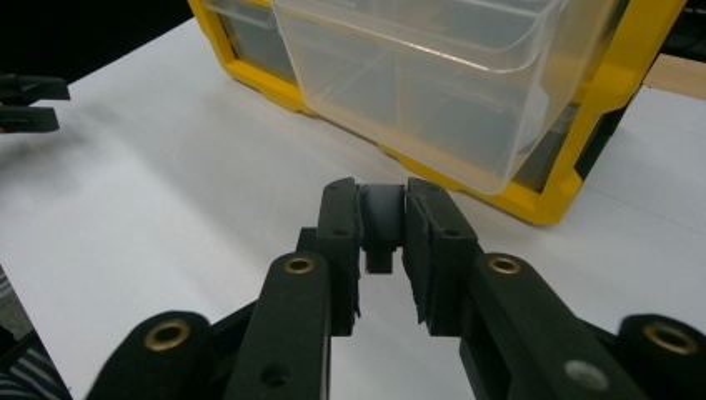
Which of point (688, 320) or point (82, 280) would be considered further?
point (82, 280)

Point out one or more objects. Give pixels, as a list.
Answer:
- clear drawer [433, 75]

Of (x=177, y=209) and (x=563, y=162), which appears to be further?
(x=177, y=209)

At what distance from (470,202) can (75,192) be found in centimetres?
37.4

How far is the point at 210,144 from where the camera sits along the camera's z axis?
1.227ft

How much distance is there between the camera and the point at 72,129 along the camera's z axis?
0.424 meters

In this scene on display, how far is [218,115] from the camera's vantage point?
1.320 ft

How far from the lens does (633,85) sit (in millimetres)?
160

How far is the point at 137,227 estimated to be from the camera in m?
0.318

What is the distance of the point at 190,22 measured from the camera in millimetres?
557

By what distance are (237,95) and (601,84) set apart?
1.191 ft

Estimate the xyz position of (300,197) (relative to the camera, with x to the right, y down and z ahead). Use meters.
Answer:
(-0.045, -0.002, 0.315)

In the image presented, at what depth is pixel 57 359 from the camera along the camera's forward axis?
253 mm

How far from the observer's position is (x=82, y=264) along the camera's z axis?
30.1 cm

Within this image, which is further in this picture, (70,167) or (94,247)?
(70,167)

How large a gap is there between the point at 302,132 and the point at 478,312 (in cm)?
31.7

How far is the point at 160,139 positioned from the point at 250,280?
0.217 metres

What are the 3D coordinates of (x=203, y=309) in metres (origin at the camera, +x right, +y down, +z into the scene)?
(-0.108, 0.080, 0.263)
